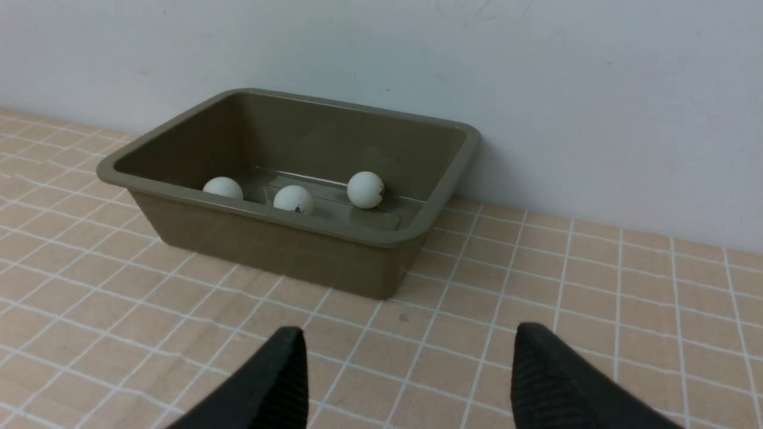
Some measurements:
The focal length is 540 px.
If one were laid flat on top of the other, which could completely hide the other from above, the box located at (271, 139) or the ball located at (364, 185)?
the box

Would the ball take up more room on the table than the box located at (271, 139)?
no

